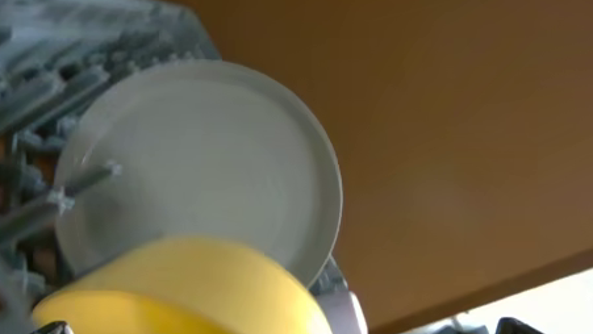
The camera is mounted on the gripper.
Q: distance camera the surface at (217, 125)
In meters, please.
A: about 0.301m
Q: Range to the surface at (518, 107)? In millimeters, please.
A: about 646mm
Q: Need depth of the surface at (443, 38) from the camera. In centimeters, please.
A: about 62.2cm
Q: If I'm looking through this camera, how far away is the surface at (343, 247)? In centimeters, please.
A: about 75.0cm
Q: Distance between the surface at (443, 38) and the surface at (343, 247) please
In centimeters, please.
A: about 37.1cm
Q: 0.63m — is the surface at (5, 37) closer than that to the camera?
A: yes
